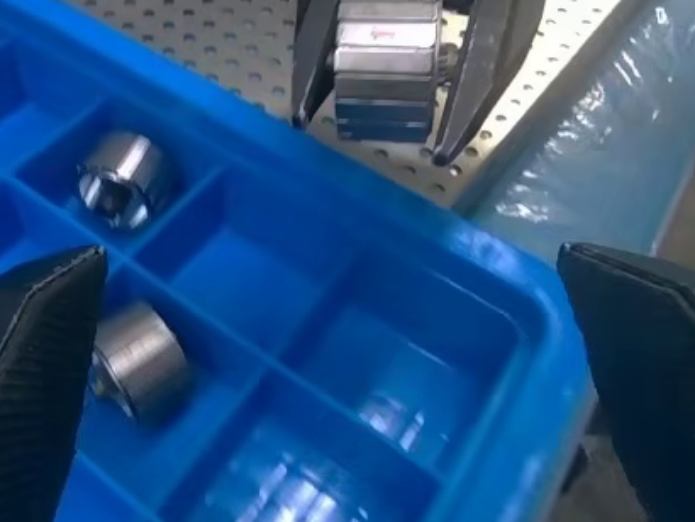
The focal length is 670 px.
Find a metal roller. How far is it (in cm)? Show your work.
Position in the image: (141, 373)
Edge pixels: (111, 317), (159, 414)
Apparent span = sqrt((159 - 111)^2 + (414 - 317)^2) = 108 px
True span: about 3.3 cm
Distance from the camera = focal length * true span / apparent span = 670 * 3.3 / 108 = 20.5 cm
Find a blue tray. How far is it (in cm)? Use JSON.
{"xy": [366, 449], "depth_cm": 18.4}
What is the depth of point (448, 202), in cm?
25.8
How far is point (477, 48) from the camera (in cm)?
15.0
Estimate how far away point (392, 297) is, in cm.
21.7
